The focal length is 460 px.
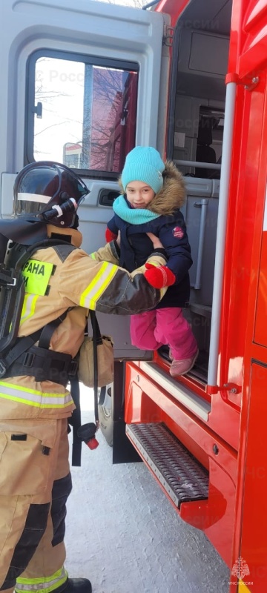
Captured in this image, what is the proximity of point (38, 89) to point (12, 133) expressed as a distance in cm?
30

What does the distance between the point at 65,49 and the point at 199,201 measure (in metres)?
1.13

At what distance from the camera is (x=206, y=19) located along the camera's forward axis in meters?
3.15

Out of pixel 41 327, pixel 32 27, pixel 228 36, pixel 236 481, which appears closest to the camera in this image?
pixel 236 481

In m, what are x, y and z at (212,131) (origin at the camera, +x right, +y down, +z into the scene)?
(0.66, -1.38, 3.85)

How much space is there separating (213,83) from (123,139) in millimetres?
1238

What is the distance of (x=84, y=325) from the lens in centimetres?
196

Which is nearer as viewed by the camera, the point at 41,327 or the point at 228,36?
the point at 41,327

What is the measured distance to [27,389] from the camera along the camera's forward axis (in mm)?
1737

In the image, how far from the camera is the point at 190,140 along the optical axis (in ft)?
11.0

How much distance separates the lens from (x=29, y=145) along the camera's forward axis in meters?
2.57

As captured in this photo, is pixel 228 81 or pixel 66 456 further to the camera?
pixel 66 456

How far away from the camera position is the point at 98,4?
245 centimetres

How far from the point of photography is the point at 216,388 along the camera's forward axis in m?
1.64

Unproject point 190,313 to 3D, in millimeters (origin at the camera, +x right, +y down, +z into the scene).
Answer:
(379, 115, 3033)

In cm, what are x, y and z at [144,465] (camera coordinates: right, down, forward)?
(8, 125, 341)

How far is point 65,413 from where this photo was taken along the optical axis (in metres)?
1.80

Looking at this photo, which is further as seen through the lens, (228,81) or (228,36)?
(228,36)

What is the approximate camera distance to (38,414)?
1726 mm

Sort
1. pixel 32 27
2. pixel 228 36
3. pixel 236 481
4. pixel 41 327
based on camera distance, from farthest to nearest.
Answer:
pixel 228 36
pixel 32 27
pixel 41 327
pixel 236 481

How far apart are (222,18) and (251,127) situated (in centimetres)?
216

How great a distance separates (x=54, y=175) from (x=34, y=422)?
0.99 meters

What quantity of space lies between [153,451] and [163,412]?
48cm
